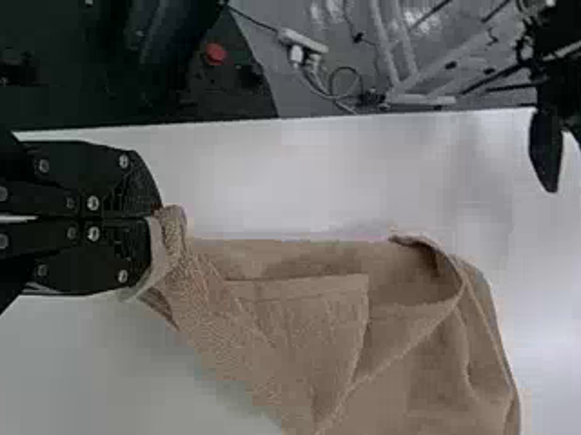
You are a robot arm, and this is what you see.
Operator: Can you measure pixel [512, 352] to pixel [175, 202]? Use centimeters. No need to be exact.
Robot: The distance is about 48 cm.
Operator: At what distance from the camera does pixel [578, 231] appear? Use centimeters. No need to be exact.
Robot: Roughly 71 cm.
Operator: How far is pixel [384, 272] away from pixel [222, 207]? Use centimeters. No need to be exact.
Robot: About 18 cm.
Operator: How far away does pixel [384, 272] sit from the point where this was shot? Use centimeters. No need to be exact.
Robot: Roughly 40 cm.
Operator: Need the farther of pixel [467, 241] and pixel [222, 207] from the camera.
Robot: I'd go with pixel [467, 241].
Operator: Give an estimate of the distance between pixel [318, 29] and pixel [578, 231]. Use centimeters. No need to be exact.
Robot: About 127 cm.
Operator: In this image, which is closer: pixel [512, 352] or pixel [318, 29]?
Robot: Pixel [512, 352] is the nearer one.
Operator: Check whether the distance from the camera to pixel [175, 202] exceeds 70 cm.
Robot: no
